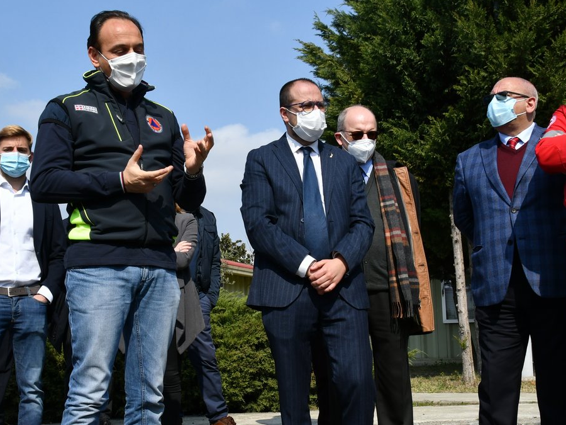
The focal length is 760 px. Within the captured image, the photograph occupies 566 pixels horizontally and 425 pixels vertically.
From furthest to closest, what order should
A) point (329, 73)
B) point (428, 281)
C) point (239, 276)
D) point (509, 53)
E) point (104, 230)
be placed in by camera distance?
point (239, 276) > point (329, 73) > point (509, 53) > point (428, 281) > point (104, 230)

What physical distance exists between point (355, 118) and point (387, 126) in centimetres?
816

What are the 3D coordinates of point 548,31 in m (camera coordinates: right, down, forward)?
(4.10, -2.80, 12.05)

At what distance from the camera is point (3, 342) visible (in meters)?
5.20

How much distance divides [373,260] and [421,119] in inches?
341

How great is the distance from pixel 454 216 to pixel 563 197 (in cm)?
75

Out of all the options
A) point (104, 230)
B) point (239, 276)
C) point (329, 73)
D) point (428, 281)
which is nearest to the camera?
point (104, 230)

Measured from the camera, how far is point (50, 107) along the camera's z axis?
3.57 metres

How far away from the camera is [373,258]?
16.0 feet

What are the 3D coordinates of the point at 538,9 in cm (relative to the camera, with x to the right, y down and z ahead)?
(387, -308, 1182)

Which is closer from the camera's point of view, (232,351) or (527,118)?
(527,118)

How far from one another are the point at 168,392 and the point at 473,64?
881cm

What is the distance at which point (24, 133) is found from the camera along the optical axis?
5.18 meters

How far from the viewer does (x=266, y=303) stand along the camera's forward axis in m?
4.14

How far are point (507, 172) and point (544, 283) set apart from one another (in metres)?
0.71

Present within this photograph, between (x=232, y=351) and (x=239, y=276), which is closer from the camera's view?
(x=232, y=351)

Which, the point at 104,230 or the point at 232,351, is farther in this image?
the point at 232,351

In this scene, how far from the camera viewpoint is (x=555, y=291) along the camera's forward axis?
4.09m

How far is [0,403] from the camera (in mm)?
5729

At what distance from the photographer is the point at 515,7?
1205cm

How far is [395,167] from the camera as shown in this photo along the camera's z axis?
208 inches

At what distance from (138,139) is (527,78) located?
978 cm

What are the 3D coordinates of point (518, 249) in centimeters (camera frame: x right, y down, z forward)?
(129, 20, 422)
